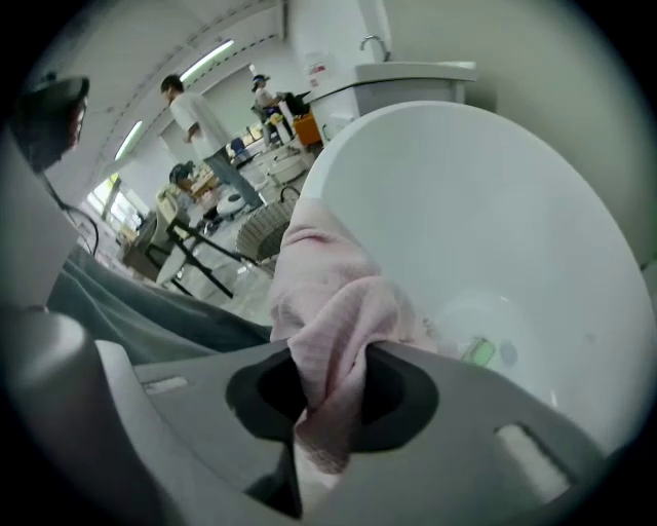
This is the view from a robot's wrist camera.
farther from camera: the point at (246,186) or the point at (366,122)? Answer in JSON.
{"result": "point at (246,186)"}
What's the camera's distance to the point at (279,217) (mm)? Answer in JSON.
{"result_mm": 817}
Does the point at (240,152) fall at a range of less than 2000 millimeters from the camera? Answer in JSON.
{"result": false}
Next: the point at (329,121) or the point at (192,221), which is closer to the camera? Answer in JSON.
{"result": "point at (329,121)"}
